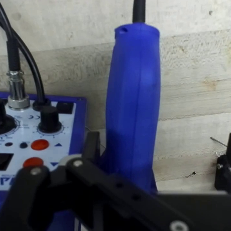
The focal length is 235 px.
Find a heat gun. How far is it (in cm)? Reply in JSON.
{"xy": [134, 96], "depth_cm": 14.9}
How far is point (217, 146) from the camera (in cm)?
29.4
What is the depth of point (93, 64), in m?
0.232
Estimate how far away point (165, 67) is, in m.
0.239
